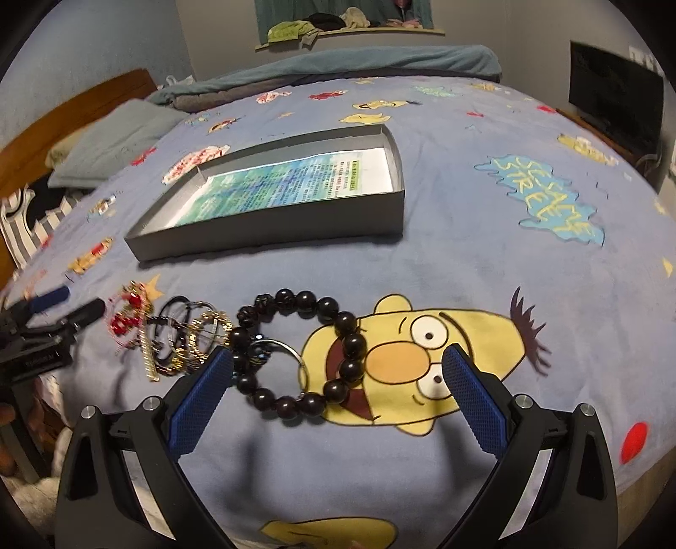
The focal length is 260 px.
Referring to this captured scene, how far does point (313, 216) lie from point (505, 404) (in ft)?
0.54

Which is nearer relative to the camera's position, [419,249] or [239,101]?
[419,249]

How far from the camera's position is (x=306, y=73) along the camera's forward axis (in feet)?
3.01

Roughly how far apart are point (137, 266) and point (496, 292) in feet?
1.18

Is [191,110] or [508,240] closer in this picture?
[508,240]

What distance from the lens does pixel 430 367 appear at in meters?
0.14

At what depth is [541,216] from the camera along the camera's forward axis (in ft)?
0.62

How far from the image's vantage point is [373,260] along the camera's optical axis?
0.18 meters

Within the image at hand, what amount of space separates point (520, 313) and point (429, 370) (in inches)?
2.82

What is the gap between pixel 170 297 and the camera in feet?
0.67

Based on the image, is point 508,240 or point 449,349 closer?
point 449,349

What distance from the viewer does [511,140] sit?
0.30m

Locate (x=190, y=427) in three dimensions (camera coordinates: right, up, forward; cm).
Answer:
(-4.7, -4.9, 6.5)

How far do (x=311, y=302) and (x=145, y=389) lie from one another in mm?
160

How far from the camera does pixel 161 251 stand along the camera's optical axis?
227 mm

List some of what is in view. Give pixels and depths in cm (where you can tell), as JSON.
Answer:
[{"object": "black bead bracelet", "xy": [296, 353]}, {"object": "bangles", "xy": [192, 338]}, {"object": "grey tray", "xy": [271, 235], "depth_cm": 20.1}]

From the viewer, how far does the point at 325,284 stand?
17.9 cm

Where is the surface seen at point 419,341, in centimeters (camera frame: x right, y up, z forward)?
(5.1, -3.9, 14.6)
